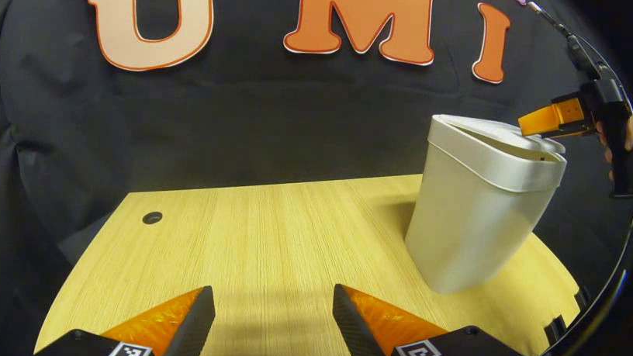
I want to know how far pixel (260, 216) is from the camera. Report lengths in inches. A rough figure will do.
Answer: approximately 21 inches
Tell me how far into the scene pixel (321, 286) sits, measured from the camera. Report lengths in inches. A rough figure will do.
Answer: approximately 14 inches
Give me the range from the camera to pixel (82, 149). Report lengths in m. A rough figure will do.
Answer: approximately 0.40 meters
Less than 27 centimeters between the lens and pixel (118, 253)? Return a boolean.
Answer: false
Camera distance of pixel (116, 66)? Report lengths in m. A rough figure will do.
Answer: approximately 0.34 meters
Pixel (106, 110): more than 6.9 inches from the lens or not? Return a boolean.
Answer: true
